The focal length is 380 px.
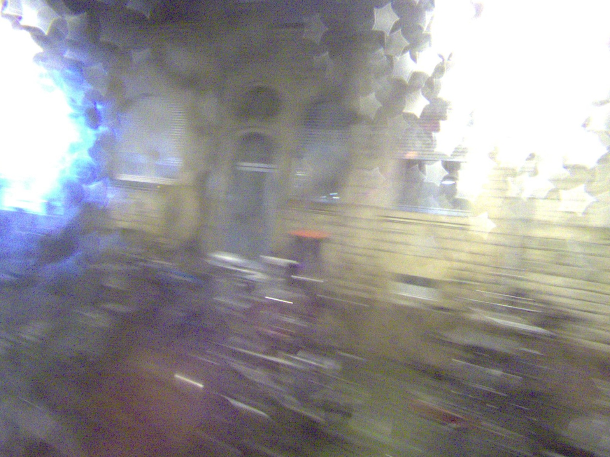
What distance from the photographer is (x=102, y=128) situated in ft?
17.8

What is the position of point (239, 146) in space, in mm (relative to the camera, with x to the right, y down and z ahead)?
(-1428, -1742, 8643)

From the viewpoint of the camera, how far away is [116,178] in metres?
9.77

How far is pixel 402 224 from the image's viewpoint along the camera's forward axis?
22.5 feet

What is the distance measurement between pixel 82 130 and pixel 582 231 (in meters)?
7.02

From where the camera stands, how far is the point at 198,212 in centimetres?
845

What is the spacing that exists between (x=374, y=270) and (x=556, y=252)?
2894 millimetres

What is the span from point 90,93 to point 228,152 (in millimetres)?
3486

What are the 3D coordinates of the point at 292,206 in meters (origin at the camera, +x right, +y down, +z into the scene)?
(-0.24, -0.43, 7.77)

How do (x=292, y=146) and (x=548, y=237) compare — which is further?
(x=292, y=146)

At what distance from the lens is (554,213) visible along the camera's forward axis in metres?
5.59

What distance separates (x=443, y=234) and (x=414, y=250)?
57 centimetres

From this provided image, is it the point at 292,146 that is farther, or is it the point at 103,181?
the point at 292,146

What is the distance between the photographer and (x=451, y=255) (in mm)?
6397

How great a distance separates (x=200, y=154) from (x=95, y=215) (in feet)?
11.8

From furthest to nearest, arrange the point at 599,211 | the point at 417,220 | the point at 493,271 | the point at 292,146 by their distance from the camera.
the point at 292,146 → the point at 417,220 → the point at 493,271 → the point at 599,211

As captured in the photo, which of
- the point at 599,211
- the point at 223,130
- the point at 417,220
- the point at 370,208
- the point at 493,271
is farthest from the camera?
the point at 223,130

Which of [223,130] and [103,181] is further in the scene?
[223,130]

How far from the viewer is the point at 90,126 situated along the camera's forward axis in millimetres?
5291

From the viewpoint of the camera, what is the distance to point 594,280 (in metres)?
5.19

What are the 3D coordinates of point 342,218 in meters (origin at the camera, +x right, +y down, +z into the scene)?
(0.73, -0.18, 7.35)

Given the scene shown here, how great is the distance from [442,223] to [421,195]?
0.84 metres

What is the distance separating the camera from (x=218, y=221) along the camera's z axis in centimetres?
854
